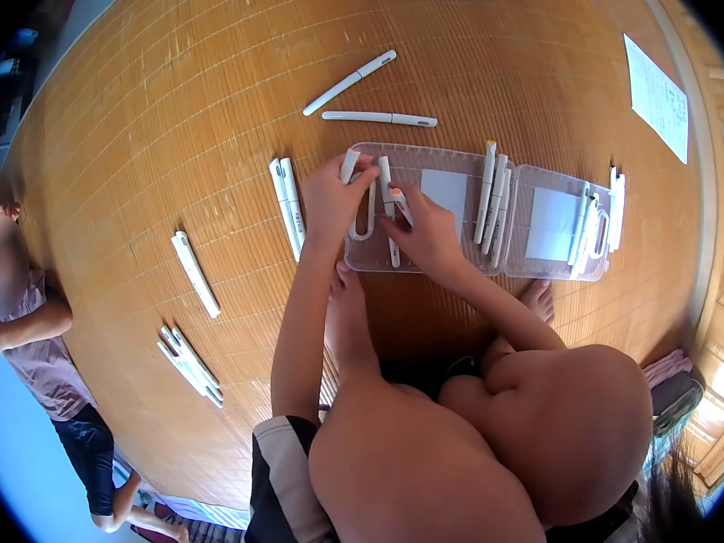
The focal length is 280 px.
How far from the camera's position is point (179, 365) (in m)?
0.41

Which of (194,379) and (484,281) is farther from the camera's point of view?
(194,379)

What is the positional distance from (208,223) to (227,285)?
92 mm

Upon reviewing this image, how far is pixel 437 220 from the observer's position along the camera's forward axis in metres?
0.27

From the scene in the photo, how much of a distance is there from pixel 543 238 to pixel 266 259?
393 mm

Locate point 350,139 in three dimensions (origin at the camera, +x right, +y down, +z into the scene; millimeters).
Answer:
(-13, -158, 303)

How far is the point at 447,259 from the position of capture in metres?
0.27

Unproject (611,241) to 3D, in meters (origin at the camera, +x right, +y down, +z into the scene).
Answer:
(0.433, -0.054, 0.330)

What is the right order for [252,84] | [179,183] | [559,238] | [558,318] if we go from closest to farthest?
[252,84] → [179,183] → [559,238] → [558,318]

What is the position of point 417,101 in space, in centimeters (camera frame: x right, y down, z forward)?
(6.8, -20.7, 28.7)

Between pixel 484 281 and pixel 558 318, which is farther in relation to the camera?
pixel 558 318

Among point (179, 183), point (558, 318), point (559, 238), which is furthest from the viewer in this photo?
point (558, 318)

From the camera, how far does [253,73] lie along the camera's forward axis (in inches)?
10.32

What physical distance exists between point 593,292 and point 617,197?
176mm

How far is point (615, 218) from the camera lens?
0.31 m

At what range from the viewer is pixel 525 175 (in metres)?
0.31

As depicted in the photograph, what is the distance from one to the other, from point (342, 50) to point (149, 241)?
1.265ft

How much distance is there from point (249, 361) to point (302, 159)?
314mm

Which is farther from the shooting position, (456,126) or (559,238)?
(559,238)

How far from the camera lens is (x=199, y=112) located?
0.27 metres

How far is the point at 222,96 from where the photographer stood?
0.27 m

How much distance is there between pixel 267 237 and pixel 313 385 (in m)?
0.19

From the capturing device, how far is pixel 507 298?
269mm
